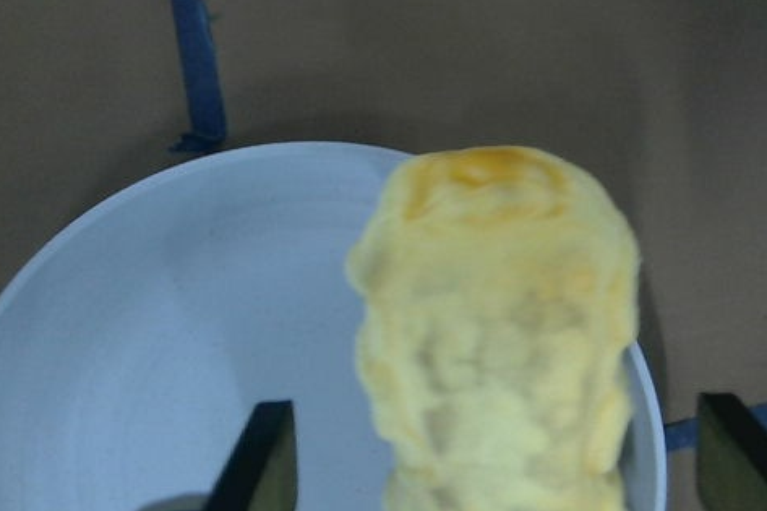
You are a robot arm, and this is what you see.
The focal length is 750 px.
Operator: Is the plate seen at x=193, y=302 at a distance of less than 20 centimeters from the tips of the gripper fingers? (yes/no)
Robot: yes
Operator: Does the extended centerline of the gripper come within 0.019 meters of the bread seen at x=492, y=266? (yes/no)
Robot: no
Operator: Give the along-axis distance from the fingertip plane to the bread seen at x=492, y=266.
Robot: roughly 0.4 inches
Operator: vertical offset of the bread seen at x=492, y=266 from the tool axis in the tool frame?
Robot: 1.2 inches up
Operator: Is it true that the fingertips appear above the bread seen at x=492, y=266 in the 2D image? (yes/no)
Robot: no
